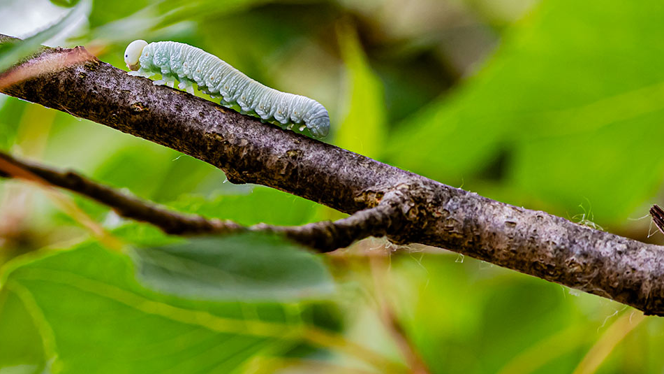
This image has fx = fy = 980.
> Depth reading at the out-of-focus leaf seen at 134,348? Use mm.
169 millimeters.
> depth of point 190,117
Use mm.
119 millimeters.
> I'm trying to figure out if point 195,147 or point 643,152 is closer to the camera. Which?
Point 195,147.
